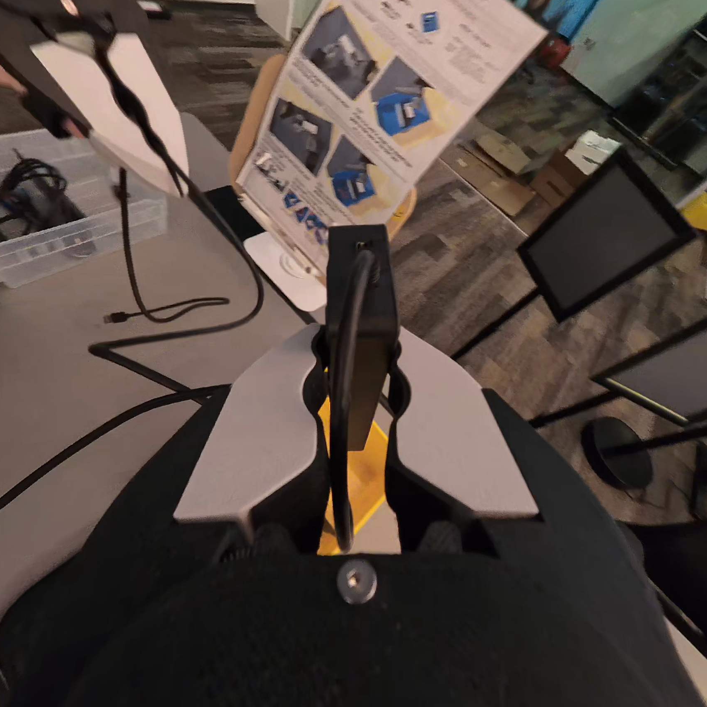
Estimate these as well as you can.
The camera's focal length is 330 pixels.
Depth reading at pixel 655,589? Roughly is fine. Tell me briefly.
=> 0.98 m or so.
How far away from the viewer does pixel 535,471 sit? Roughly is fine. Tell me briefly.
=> The camera is 0.07 m from pixel 535,471.
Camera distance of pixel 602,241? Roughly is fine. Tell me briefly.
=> Around 0.72 m.
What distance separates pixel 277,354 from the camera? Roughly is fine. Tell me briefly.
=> Its depth is about 0.11 m.
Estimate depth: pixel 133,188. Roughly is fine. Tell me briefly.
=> Estimated at 0.68 m.
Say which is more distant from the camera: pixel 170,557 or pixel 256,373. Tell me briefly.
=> Probably pixel 256,373.
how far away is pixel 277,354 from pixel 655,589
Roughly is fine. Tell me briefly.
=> My estimate is 1.46 m.
